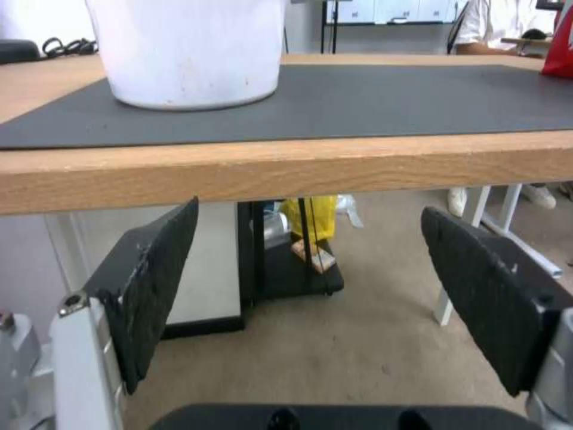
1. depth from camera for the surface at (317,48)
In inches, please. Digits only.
114.8
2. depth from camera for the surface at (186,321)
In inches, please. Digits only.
43.9
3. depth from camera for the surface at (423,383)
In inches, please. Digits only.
38.8
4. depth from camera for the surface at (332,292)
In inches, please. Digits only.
49.9
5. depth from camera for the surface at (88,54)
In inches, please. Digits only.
28.1
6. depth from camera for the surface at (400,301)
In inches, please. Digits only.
49.7
